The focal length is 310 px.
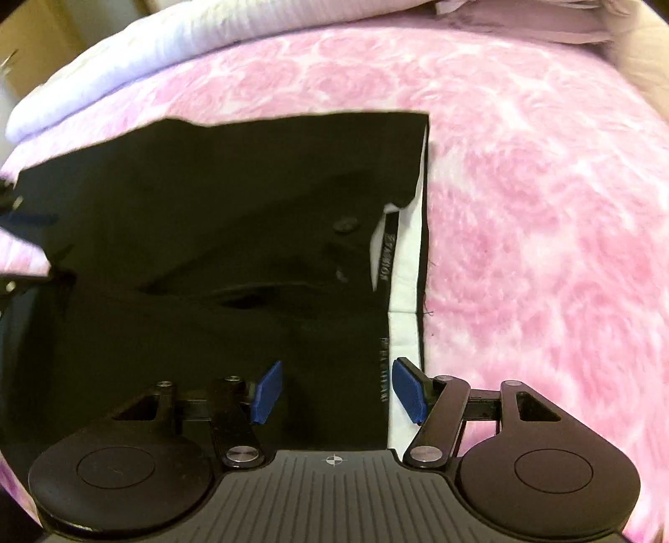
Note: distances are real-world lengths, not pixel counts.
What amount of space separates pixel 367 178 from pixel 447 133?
0.08 m

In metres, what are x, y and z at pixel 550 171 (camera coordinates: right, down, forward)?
(0.161, -0.088, 0.173)

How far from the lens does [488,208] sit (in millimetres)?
175

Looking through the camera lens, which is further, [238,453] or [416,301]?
[416,301]

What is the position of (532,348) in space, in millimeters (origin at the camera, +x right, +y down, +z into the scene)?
(109, 28, 141)

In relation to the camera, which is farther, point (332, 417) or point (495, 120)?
point (495, 120)

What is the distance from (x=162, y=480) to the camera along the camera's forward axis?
47 millimetres

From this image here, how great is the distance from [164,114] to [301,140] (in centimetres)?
21.5

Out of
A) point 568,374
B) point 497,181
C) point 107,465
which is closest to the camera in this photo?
point 107,465

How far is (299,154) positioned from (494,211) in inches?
5.60

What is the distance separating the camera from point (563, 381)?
13.0 centimetres

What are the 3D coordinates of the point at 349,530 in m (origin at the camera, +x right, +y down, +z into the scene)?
(0.004, 0.037, 0.040)

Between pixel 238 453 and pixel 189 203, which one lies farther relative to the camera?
pixel 189 203

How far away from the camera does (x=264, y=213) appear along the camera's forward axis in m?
0.20

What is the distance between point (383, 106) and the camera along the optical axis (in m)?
0.23

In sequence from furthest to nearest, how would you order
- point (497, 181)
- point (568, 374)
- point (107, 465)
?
point (497, 181) > point (568, 374) > point (107, 465)

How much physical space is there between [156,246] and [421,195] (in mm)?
193

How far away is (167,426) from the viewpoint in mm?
66

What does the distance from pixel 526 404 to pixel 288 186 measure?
190 millimetres

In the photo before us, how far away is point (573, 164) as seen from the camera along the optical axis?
0.558ft

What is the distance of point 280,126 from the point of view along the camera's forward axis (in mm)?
237

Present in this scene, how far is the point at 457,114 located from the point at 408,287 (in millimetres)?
158

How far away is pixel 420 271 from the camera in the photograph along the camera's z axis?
6.75 inches
